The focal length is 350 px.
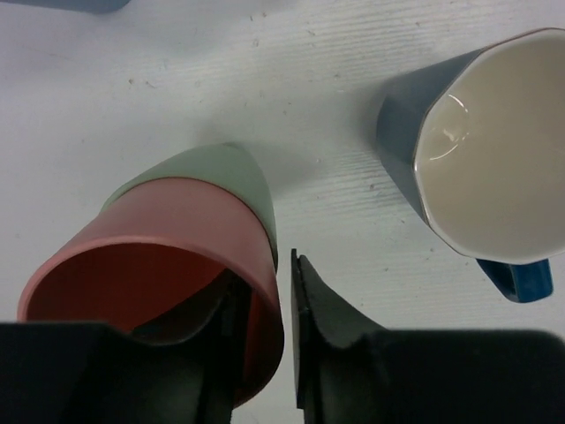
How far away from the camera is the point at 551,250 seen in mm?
132

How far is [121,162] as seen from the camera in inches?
9.46

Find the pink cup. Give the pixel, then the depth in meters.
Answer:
(168,256), 0.165 meters

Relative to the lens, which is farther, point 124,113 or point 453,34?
point 124,113

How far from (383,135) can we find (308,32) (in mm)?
78

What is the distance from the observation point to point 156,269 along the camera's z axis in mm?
158

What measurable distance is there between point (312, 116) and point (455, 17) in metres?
0.100

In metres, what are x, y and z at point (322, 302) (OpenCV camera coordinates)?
(0.009, 0.023, 0.091)

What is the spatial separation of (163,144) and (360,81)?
0.136 metres

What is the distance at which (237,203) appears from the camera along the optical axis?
0.130 m

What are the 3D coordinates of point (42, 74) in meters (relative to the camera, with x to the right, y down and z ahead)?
(-0.159, -0.091, 0.221)

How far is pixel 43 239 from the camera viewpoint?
0.871 ft

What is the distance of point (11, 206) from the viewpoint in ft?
0.839

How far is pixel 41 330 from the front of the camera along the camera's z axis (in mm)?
35

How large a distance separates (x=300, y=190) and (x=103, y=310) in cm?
14.7

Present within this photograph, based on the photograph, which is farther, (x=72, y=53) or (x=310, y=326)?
(x=72, y=53)

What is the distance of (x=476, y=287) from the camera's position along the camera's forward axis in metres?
0.265

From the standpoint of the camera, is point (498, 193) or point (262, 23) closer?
point (498, 193)

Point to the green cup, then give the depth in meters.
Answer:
[221, 172], 0.149 meters
